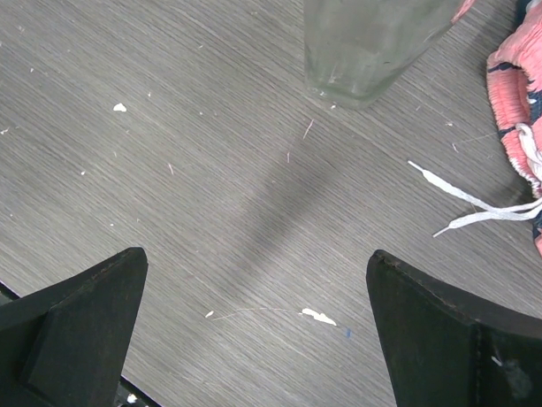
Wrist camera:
Question: In this picture, how far from the camera is pixel [405, 124]? (in metres)
Answer: 0.291

Question: Work out how far pixel [19, 47] is from the camera's viewpoint. (in metres)
Answer: 0.311

Question: From the viewpoint of this shot, is pixel [504, 266] under 0.2 m away? (Y/N)
Answer: N

Question: What depth would a depth sensor at the camera report for pixel [446, 88]? (in metres)
Answer: 0.286

Question: Looking at this photo, what's the depth of pixel [67, 191]? (in metres)
Answer: 0.319

Question: does pixel [351, 378] sit closer to the lens than pixel [418, 390] does
(Y/N)
Answer: N

Question: Taking depth into account, what's the distance between pixel [19, 47] and pixel [446, 88]? (in metres)
Answer: 0.342

